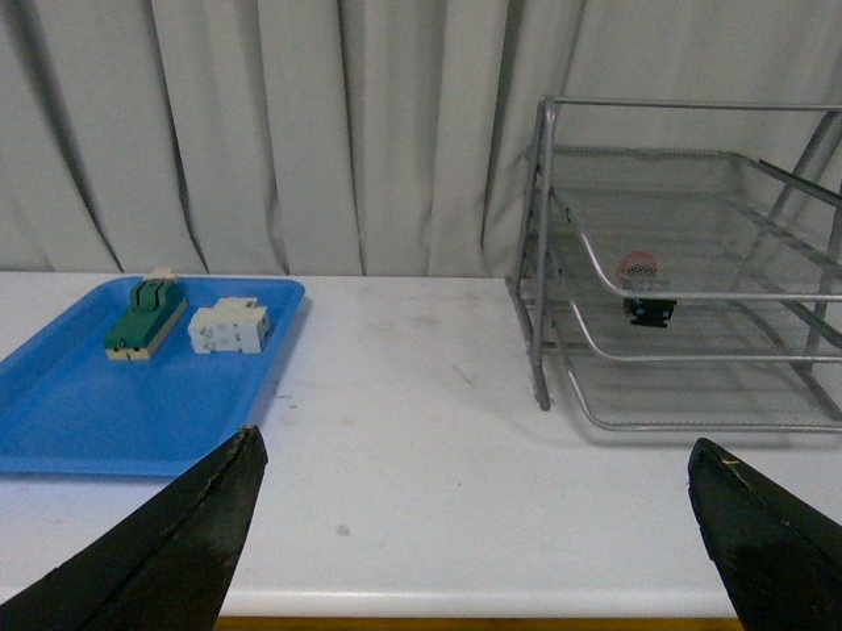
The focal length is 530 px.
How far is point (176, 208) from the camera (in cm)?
68.0
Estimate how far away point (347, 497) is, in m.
0.413
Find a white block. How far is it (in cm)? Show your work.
Pixel: (230, 329)
Edges: (188, 326), (270, 326)
Size in pixels = 270 - 188 = 82 px
True size: about 8.5 cm
Depth = focal length * true size / size in pixels = 530 * 8.5 / 82 = 54.9 cm
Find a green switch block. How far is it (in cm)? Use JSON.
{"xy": [145, 316], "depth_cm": 59.0}
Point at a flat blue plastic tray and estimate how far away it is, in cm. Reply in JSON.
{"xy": [119, 395], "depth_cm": 51.6}
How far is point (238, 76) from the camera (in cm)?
58.3
